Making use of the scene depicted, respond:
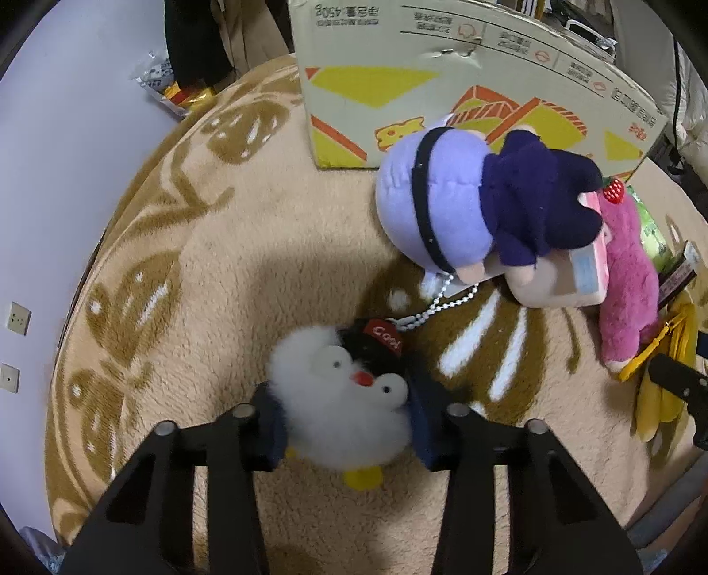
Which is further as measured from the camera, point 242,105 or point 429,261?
point 242,105

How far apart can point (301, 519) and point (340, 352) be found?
0.091 metres

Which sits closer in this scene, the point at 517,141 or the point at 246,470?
the point at 246,470

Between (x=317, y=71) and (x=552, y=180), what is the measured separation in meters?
0.109

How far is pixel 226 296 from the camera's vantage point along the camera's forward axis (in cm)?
13.8

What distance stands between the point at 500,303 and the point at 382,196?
0.273 feet

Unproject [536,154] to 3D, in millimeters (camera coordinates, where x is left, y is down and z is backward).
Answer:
(-66, -48, -71)

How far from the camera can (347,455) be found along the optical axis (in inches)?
3.35

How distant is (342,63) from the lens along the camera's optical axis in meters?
0.092

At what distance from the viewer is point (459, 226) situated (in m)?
0.094

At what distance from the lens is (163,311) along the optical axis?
0.460ft

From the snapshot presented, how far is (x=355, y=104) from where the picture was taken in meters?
0.115

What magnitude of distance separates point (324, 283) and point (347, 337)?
43 millimetres

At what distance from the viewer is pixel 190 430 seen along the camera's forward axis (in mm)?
69

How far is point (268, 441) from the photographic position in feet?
0.234

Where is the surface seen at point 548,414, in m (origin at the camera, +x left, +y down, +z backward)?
(-0.107, 0.068, -0.107)

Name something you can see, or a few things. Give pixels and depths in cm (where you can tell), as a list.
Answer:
- bead chain (436, 305)
- white penguin plush (343, 398): 9.0 cm
- beige patterned blanket (221, 265): 14.6 cm
